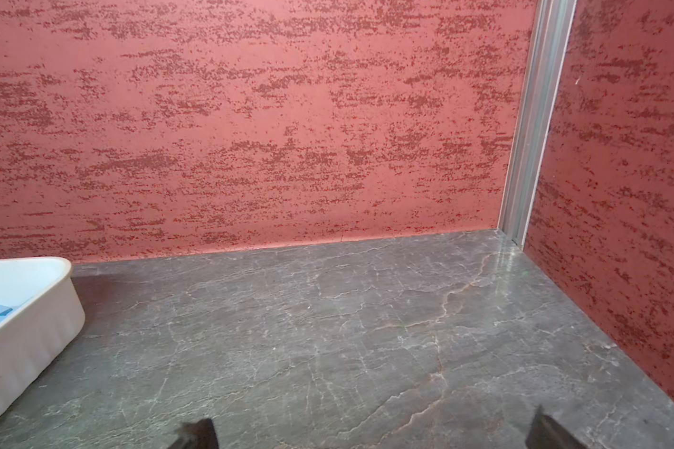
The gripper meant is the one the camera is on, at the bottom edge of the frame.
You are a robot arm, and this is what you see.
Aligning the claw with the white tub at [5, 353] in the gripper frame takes 0.28 meters to the left and 0.08 meters down.
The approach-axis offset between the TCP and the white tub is 0.12 meters.
